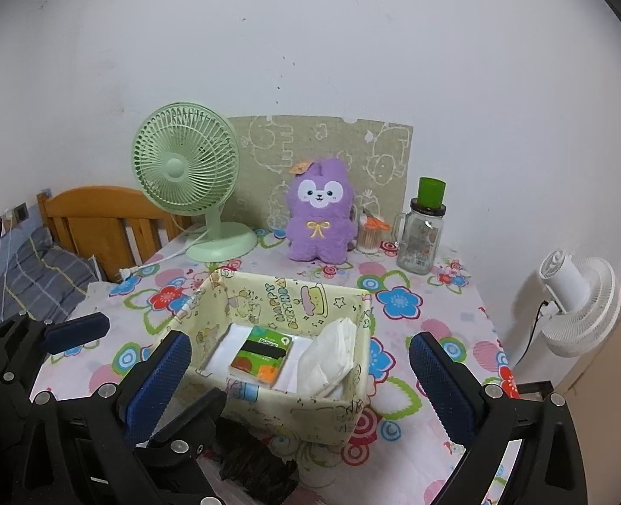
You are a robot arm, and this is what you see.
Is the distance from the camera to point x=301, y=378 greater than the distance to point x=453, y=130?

No

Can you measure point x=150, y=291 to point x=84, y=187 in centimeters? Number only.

65.9

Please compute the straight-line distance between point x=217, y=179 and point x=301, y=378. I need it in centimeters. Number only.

33.9

